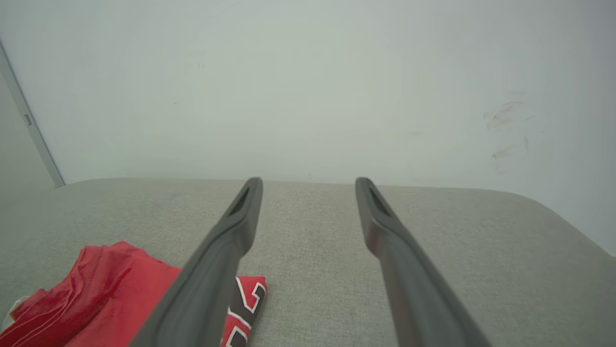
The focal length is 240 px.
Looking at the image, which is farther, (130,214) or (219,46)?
(219,46)

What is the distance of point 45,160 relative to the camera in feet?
2.758

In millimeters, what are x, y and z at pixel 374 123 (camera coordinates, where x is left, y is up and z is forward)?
(-170, 120, 585)

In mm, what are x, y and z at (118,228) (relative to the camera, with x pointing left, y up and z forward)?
(300, -91, 367)

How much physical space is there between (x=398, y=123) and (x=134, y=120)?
0.771m

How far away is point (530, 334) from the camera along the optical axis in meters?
0.197

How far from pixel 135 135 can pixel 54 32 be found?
0.376 m

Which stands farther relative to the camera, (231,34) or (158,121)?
(158,121)

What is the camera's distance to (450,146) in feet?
1.865

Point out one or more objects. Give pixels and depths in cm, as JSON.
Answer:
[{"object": "garment", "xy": [106, 294], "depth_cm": 22.9}]

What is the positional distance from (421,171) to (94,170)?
43.36 inches

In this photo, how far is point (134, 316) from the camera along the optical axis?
0.720 feet

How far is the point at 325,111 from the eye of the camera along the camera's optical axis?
59.6 cm

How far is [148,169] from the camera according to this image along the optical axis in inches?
30.67

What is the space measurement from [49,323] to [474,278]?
0.413m

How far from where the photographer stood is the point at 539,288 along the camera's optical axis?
0.777ft

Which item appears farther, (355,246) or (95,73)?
(95,73)

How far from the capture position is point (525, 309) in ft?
0.715
